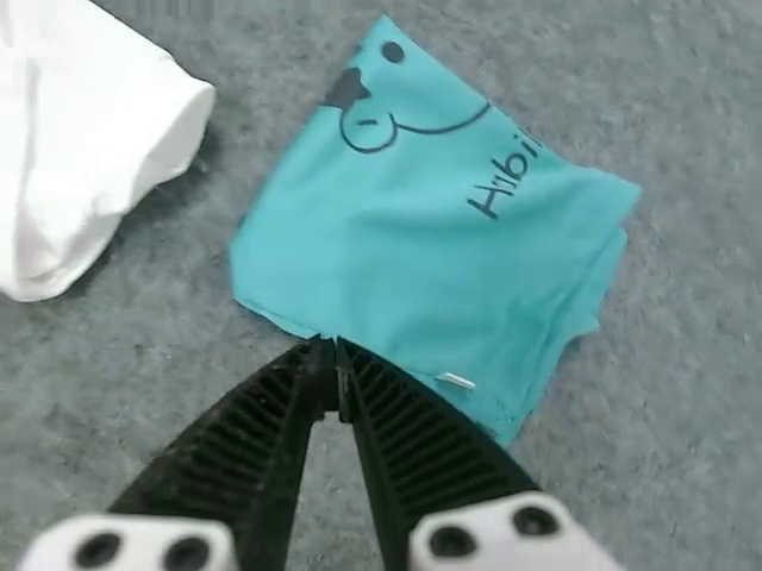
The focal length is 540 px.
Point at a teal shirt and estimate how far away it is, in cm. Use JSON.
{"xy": [417, 231], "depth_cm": 24.2}
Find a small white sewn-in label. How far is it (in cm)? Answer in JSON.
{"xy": [448, 377], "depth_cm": 24.2}
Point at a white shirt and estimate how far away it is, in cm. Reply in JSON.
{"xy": [104, 118], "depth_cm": 20.9}
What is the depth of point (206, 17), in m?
0.235
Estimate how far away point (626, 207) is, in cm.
25.8
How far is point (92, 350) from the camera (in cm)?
21.7
